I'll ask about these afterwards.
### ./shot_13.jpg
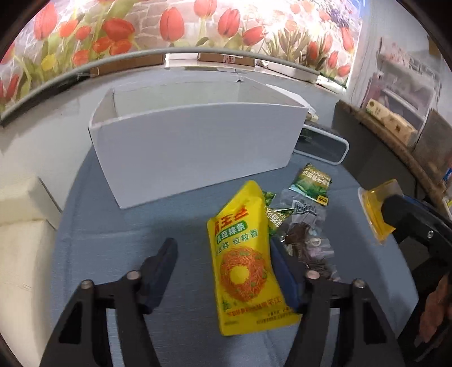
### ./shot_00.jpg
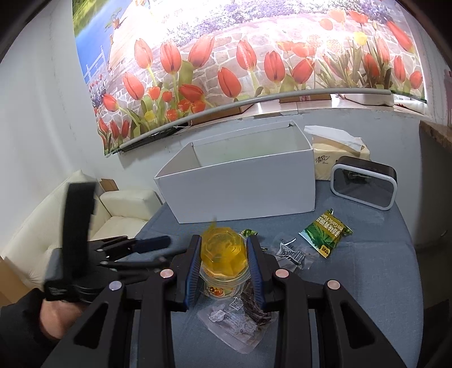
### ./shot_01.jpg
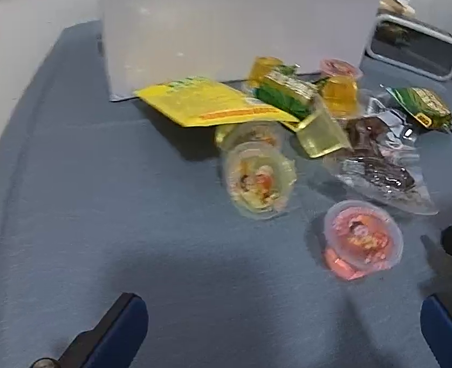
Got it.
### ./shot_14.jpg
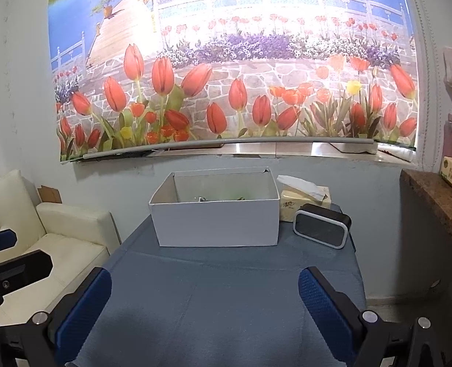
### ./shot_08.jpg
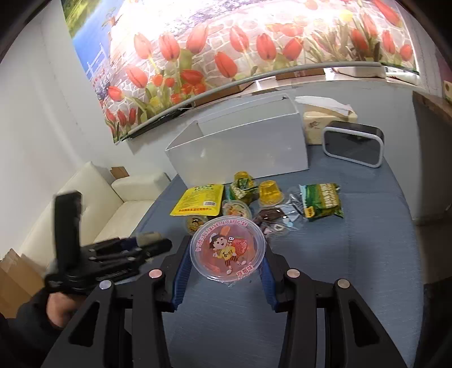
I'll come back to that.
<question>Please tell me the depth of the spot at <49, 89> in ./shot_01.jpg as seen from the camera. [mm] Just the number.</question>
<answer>308</answer>
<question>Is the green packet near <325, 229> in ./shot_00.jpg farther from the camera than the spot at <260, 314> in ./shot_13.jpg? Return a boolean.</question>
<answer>True</answer>
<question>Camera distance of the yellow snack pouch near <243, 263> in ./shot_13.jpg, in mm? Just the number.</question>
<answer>108</answer>
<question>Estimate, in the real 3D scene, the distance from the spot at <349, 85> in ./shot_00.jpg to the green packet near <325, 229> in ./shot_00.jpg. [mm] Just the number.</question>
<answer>449</answer>
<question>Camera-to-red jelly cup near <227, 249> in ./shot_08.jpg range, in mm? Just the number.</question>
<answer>100</answer>
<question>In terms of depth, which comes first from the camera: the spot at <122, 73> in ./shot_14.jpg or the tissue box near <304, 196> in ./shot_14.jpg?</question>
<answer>tissue box near <304, 196> in ./shot_14.jpg</answer>
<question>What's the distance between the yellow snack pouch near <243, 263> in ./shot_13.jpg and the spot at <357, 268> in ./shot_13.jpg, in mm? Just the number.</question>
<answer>198</answer>
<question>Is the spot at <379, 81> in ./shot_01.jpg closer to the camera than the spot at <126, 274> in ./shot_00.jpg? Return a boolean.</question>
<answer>False</answer>
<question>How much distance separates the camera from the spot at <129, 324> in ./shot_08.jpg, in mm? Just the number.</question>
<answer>194</answer>
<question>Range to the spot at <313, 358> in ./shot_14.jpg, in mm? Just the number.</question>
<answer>242</answer>
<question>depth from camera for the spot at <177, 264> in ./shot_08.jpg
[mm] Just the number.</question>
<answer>82</answer>
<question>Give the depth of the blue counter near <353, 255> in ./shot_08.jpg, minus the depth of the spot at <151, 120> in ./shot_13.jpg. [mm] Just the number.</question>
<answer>25</answer>
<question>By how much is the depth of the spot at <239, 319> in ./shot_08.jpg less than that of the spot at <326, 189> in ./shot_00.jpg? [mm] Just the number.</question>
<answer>149</answer>
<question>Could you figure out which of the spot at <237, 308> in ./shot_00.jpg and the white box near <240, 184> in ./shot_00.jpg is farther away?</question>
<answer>white box near <240, 184> in ./shot_00.jpg</answer>
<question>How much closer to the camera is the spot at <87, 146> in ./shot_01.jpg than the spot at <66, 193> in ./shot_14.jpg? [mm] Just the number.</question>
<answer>780</answer>
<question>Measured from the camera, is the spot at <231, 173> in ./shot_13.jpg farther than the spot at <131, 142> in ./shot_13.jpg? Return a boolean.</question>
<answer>True</answer>
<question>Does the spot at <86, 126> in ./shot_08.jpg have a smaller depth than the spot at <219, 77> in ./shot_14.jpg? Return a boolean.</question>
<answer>False</answer>
